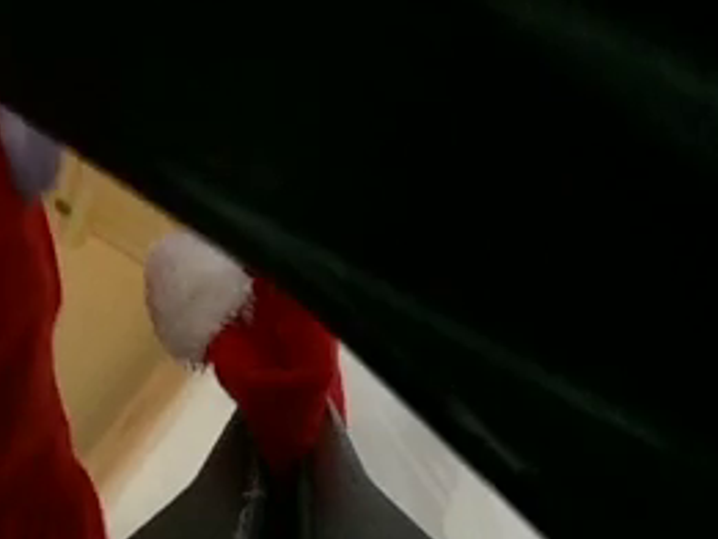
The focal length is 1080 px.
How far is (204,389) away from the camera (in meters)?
0.546

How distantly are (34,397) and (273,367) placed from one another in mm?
28

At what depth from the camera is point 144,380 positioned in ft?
1.721

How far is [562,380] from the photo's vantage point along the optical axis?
0.064 m

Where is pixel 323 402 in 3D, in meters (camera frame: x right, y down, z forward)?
(-0.004, 0.016, 0.126)

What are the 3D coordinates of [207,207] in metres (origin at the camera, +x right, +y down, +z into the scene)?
(-0.010, -0.004, 0.069)

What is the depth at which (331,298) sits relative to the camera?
66mm

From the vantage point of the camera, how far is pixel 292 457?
11.9 centimetres

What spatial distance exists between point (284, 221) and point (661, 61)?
0.025 meters

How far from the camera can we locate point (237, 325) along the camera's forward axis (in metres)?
0.131

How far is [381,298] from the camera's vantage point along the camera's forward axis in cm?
6.6

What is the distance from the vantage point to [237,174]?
6.6 cm

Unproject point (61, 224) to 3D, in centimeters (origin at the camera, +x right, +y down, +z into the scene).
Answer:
(-15.6, -2.4, 55.5)

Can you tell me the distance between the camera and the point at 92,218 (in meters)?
0.553
